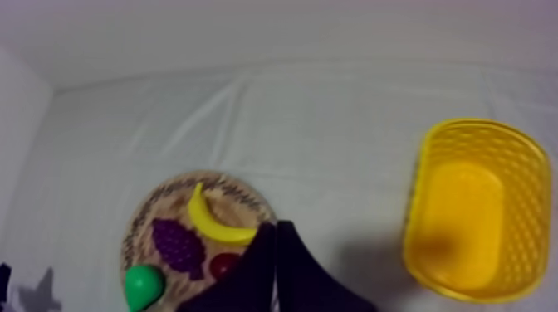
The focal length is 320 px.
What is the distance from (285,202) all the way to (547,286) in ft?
1.401

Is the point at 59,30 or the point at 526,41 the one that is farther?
the point at 59,30

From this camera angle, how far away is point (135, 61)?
0.667 m

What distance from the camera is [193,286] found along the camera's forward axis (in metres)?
0.469

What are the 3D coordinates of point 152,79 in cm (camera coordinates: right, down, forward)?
(-32.2, -18.5, 70.1)

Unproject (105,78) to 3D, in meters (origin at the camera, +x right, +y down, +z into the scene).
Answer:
(-0.492, -0.212, 0.748)

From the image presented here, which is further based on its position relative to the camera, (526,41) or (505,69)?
(505,69)

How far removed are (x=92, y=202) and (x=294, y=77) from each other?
501 millimetres

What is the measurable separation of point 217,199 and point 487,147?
420 millimetres

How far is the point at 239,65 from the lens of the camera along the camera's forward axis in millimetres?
634

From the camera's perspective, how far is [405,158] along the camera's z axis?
0.466m

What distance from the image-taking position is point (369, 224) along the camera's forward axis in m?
0.441

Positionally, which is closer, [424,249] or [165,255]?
[424,249]

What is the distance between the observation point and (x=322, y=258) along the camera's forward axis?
0.439 metres

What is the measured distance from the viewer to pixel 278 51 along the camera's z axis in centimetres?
58.6

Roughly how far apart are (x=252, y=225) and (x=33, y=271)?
61.4 cm

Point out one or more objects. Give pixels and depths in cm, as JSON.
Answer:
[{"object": "board", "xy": [158, 210], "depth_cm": 54.0}, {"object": "pear", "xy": [144, 285], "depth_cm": 44.3}]

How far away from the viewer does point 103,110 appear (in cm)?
71.3
